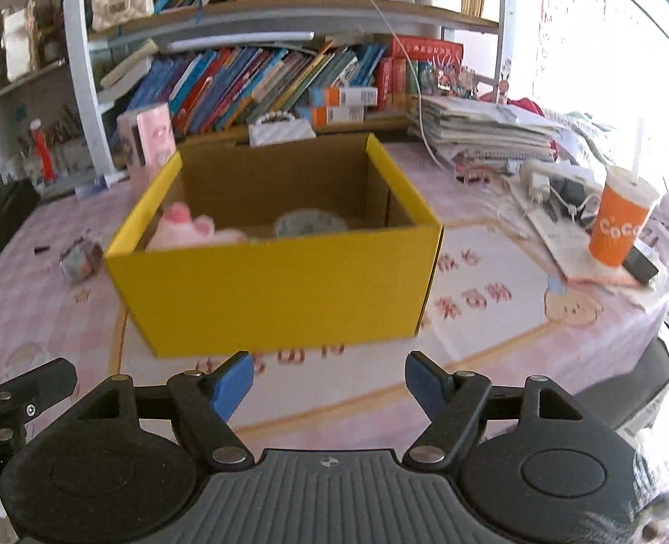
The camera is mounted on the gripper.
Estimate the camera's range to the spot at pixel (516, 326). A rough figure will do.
305 mm
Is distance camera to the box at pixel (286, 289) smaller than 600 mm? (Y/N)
Y
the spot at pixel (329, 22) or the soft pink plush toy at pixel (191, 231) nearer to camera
The soft pink plush toy at pixel (191, 231)
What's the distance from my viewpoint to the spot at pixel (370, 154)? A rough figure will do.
373 mm
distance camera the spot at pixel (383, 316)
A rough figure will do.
269 mm
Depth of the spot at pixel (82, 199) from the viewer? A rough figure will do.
531 mm
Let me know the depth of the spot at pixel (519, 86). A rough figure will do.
1003 mm
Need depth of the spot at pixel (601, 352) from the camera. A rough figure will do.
274 mm
